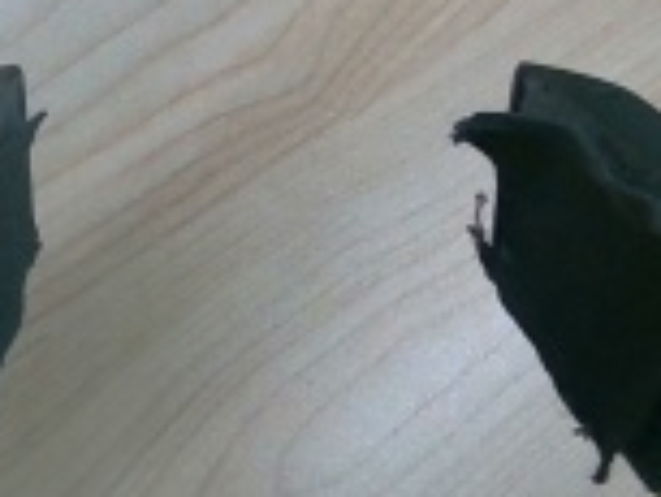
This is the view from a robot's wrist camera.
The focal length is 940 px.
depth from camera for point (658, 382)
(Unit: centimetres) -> 8.5 centimetres
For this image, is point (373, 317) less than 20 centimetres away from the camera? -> yes
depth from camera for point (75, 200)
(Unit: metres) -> 0.160 metres
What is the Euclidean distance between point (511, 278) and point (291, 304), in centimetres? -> 6.1 centimetres
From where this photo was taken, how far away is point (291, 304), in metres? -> 0.169 metres
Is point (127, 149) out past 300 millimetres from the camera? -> no
